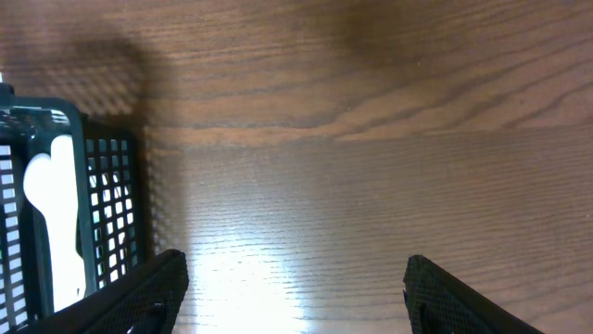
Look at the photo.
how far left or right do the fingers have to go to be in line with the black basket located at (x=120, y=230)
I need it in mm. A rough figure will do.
left by 136
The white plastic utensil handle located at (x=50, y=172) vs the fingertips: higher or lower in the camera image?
higher
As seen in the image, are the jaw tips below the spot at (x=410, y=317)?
no
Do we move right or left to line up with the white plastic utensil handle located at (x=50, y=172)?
left
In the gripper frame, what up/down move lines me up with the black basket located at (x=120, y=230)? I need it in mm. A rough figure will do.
down by 72
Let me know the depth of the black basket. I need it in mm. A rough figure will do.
233
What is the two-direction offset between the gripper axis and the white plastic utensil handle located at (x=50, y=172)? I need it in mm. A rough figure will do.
left by 216 and down by 43
